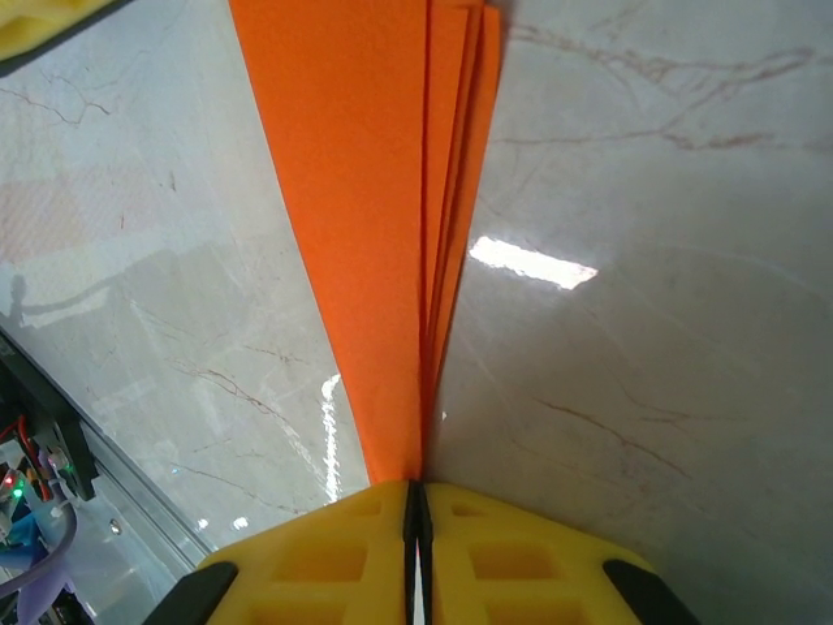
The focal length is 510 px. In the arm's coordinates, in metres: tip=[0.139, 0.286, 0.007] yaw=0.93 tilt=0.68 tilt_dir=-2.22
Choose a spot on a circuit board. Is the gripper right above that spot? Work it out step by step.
Circuit board: at (26, 495)
Going straight down, the gripper lands at: (423, 502)
Offset right in the image ≈ -0.346 m
Offset up in the image ≈ -0.199 m
Image right, in the arm's axes = (cos(yaw), sin(yaw)) = (cos(0.93), sin(0.93)) = (0.598, 0.802)
Image up, in the arm's axes = (-sin(yaw), cos(yaw)) = (-0.802, 0.598)
Move = offset right × image right + offset up × image up = -0.346 × (0.598, 0.802) + (-0.199) × (-0.802, 0.598) = (-0.047, -0.396) m
Target = tip + move = (0.139, 0.286) + (-0.047, -0.396) = (0.092, -0.110) m
Distance to move = √((-0.047)² + (-0.396)²) = 0.399 m
Lined up (within 0.02 m)? 0.399 ≥ 0.02, so no
